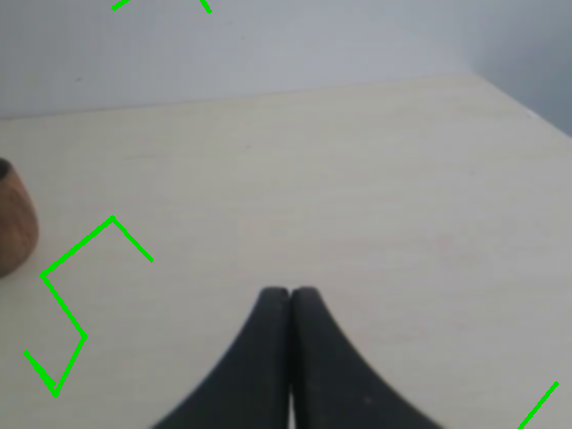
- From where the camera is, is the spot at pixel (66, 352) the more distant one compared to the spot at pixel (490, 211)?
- No
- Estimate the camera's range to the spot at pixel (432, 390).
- 29.7 cm
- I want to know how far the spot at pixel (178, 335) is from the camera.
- 33.6 cm
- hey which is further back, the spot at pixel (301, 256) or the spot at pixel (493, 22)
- The spot at pixel (493, 22)
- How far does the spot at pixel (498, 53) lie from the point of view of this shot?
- 69.1 cm
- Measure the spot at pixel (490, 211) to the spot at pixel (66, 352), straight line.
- 34.3 cm
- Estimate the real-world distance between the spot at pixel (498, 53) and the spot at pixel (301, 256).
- 48.0 cm
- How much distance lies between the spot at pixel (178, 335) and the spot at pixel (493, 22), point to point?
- 58.2 cm
